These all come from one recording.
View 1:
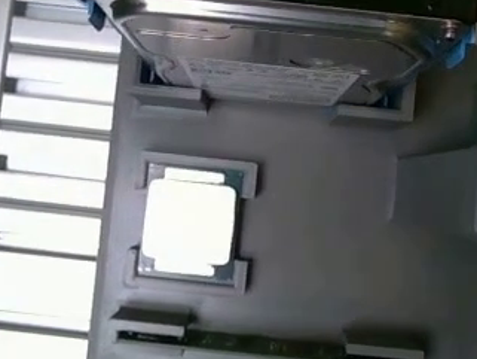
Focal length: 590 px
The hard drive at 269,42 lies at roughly 16 cm from the camera.
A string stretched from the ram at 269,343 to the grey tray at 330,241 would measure 6 cm.
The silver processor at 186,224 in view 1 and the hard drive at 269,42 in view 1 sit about 13 cm from each other.
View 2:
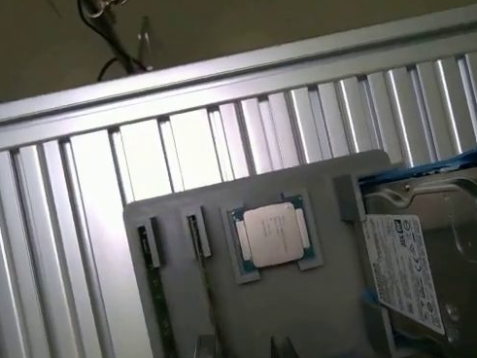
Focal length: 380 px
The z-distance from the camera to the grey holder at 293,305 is 28 cm.
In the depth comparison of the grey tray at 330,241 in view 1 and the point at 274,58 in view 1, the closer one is the point at 274,58 in view 1.
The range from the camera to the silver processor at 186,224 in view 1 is 28 cm.
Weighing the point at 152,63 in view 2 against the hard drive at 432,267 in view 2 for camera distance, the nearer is the hard drive at 432,267 in view 2.
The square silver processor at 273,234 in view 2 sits 28 cm from the camera.
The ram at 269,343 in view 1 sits 28 cm from the camera.
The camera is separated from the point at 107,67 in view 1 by 30 cm.
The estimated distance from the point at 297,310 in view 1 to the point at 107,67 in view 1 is 16 cm.
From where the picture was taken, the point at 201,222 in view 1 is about 28 cm away.
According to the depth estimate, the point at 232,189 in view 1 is 28 cm from the camera.
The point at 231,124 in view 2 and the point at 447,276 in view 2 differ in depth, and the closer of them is the point at 447,276 in view 2.
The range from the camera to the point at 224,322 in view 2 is 28 cm.
